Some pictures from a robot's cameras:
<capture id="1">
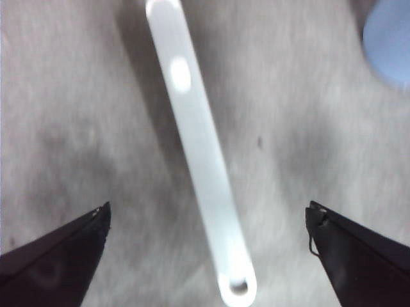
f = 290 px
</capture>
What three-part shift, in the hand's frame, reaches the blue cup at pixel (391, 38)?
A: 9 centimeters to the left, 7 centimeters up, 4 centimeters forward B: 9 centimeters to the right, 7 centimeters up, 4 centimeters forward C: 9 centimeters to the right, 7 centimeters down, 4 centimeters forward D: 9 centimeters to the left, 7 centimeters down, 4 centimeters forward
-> B
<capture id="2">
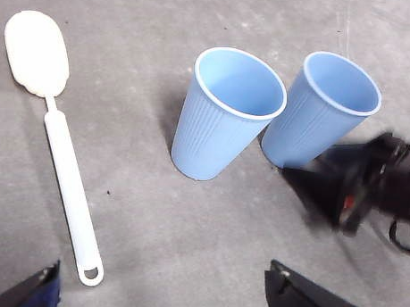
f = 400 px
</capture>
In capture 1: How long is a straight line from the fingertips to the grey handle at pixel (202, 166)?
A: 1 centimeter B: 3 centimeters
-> B
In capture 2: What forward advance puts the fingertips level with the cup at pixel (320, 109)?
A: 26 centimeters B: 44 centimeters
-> A
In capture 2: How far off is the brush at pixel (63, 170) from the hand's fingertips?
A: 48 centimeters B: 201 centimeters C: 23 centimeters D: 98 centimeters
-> C
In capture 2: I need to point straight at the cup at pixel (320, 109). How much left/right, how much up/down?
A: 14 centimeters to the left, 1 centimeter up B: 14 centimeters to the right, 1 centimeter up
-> B
